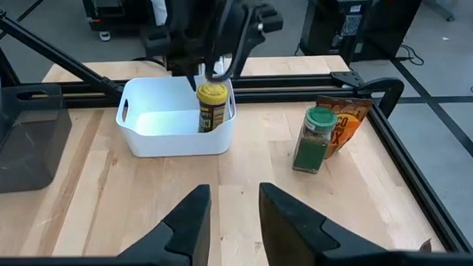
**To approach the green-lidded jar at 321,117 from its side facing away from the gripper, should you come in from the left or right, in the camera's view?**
right

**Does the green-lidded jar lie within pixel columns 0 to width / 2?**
no

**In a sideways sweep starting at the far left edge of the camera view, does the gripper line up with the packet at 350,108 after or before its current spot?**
after

